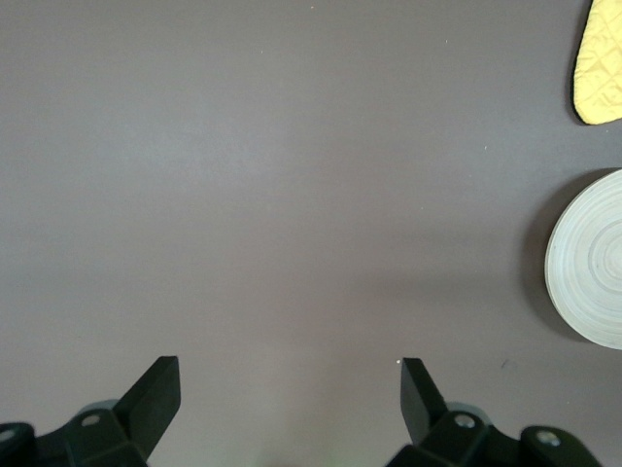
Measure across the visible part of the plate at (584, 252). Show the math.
Actual size ≈ 24.3 cm
Opposite edges: (583, 191), (583, 336)
Apparent size = 336 - 191 = 145 px
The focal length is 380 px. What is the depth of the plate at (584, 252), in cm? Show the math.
Depth = focal length × actual size / apparent size = 380 × 24.3 / 145 = 63.7 cm
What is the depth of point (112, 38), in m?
0.607
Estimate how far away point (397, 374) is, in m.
0.671
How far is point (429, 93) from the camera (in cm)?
60.5
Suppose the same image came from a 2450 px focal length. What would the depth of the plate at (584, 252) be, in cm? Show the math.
Depth = focal length × actual size / apparent size = 2450 × 24.3 / 145 = 410.6 cm
